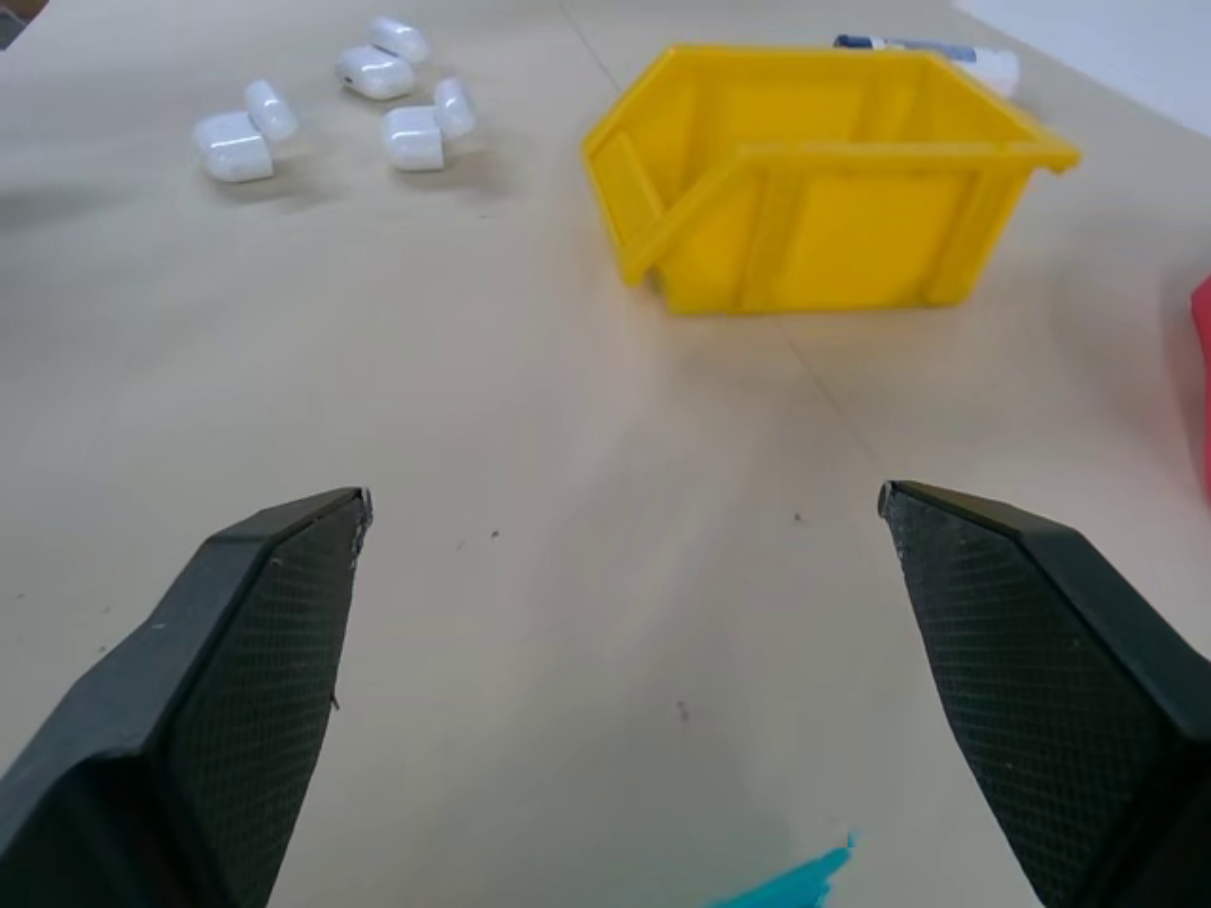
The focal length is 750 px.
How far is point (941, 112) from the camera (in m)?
0.357
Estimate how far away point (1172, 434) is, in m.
0.268
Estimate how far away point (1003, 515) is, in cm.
8.0
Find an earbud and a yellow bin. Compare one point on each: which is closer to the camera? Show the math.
Earbud: at (229, 140), depth ≈ 36.9 cm
Yellow bin: at (780, 180), depth ≈ 26.5 cm
Comparison: 26.5 < 36.9
Answer: yellow bin
